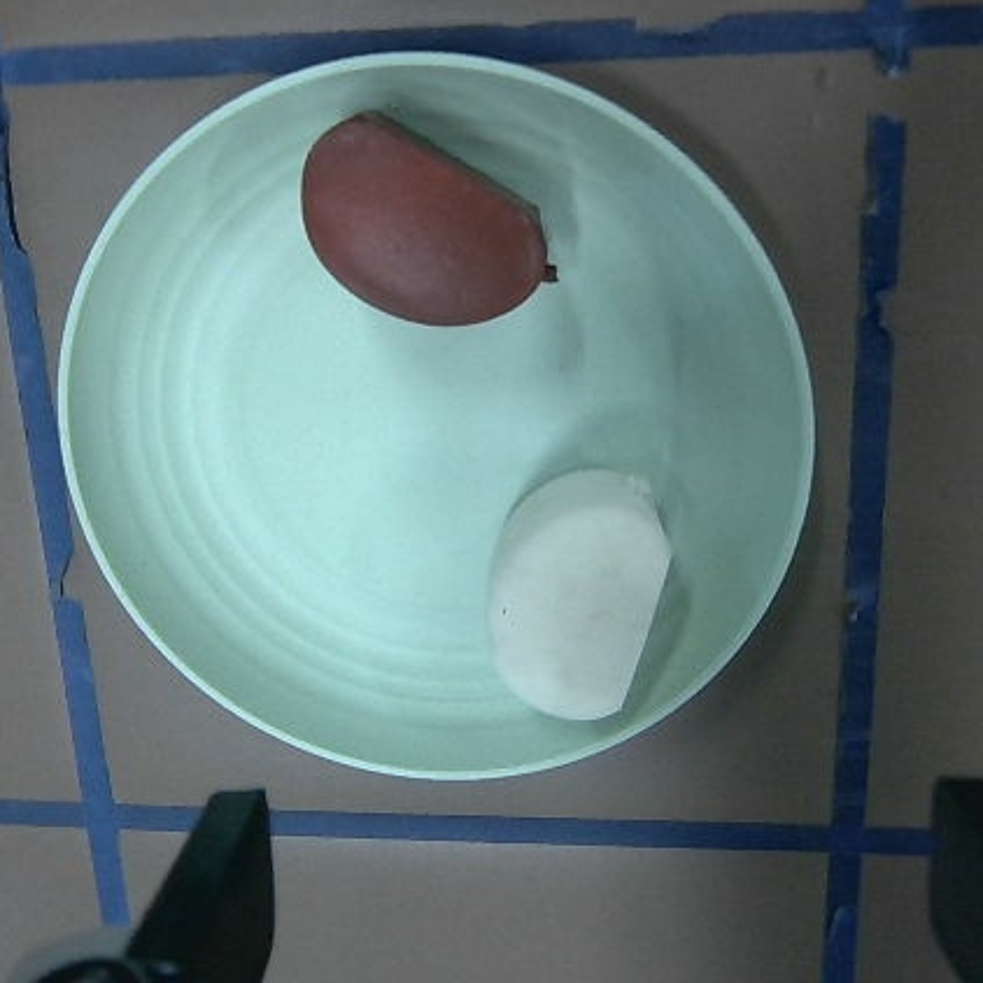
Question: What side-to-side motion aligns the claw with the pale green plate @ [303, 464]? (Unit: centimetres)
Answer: left 7.3 cm

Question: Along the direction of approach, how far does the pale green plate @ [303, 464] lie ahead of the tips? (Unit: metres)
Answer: 0.157 m

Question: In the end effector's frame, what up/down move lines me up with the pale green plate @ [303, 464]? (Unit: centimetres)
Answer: up 2.9 cm

